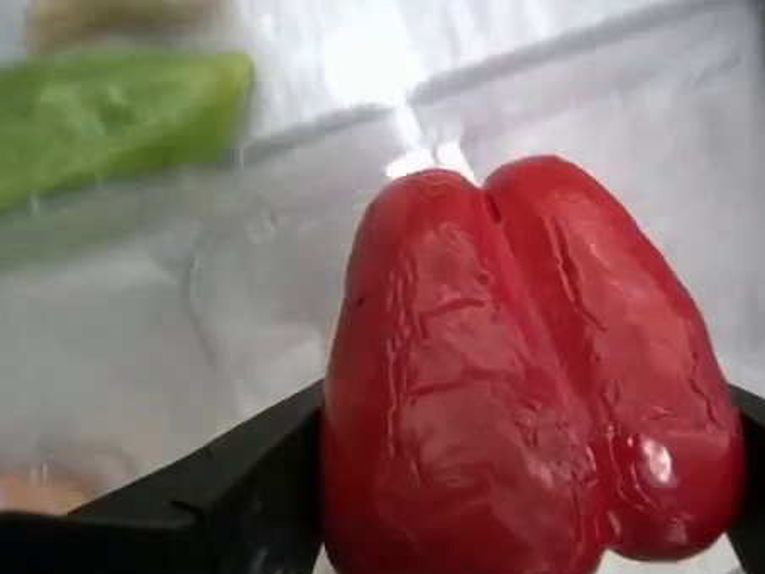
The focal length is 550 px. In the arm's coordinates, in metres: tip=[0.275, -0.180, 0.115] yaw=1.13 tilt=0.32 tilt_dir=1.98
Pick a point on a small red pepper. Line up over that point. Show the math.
Small red pepper: at (530, 381)
Where the gripper would land: (517, 403)
Error right in the image ≈ -0.008 m (measured in the arm's xy plane; from this camera angle, the point appears right of the landing spot)
Error up in the image ≈ 0.013 m
Image right, in the arm's axes = (cos(yaw), sin(yaw)) = (cos(1.13), sin(1.13)) = (0.427, 0.904)
Image up, in the arm's axes = (-sin(yaw), cos(yaw)) = (-0.904, 0.427)
Move = error right * image right + error up * image up = -0.008 * (0.427, 0.904) + 0.013 * (-0.904, 0.427) = (-0.015, -0.002) m
Goal = tip + move = (0.275, -0.180) + (-0.015, -0.002) = (0.260, -0.182) m
Distance to move = sqrt((-0.015)^2 + (-0.002)^2) = 0.015 m
Lined up before the move (within 0.02 m)? 0.015 < 0.02, so yes
